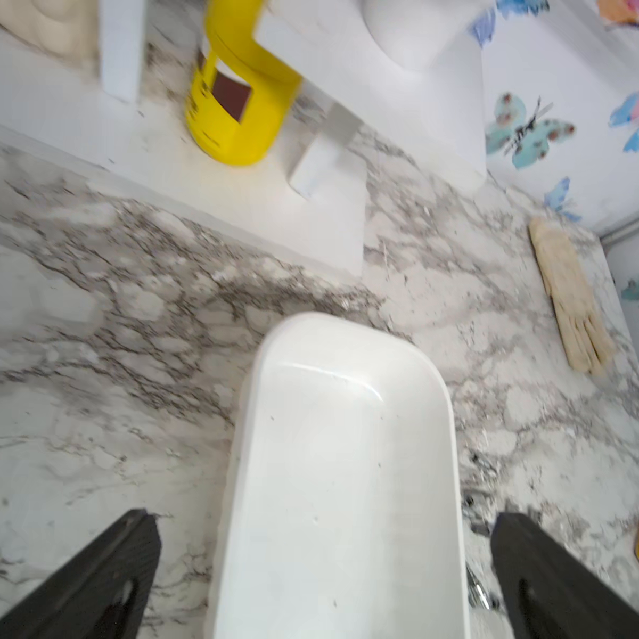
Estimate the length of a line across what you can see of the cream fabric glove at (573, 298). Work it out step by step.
True size ≈ 24.8 cm
Edge pixels: (549, 221), (597, 373)
Size in pixels = √((597 - 549)² + (373 - 221)²) = 159 px
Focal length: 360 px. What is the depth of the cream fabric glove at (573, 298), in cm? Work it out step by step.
Depth = focal length · true size / size in pixels = 360 · 24.8 / 159 = 56.2 cm
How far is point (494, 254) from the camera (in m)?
0.51
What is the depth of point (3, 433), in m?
0.19
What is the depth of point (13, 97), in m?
0.24
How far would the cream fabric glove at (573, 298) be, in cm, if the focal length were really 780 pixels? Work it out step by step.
Depth = focal length · true size / size in pixels = 780 · 24.8 / 159 = 121.7 cm
